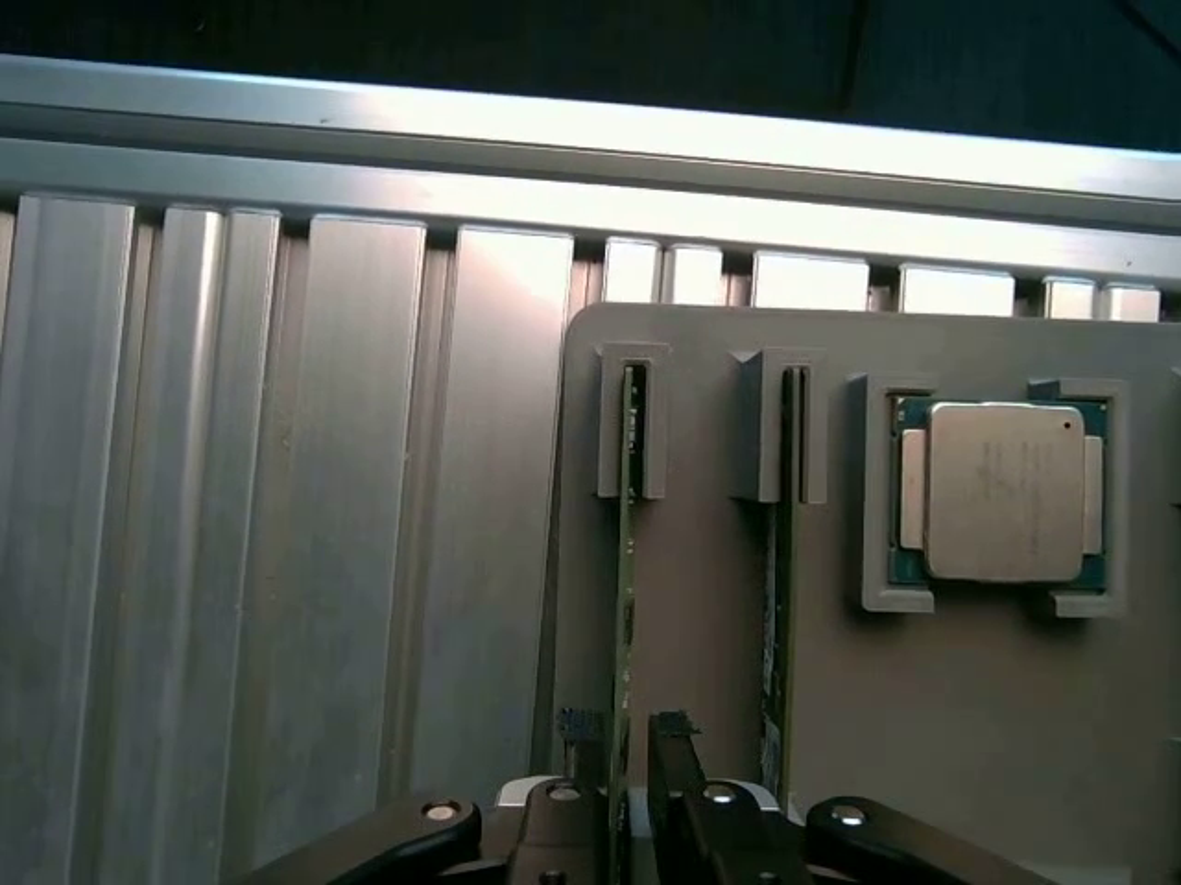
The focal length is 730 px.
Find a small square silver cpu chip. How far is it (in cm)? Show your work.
Pixel: (1002, 460)
Endpoints: (1004, 582), (1007, 405)
Size in the image = sqrt((1007 - 1004)^2 + (582 - 405)^2) = 177 px
Actual size: about 4.2 cm
Depth = focal length * actual size / size in the image = 730 * 4.2 / 177 = 17.3 cm
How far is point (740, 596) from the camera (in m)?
0.184
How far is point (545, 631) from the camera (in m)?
0.191
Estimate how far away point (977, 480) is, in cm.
17.2
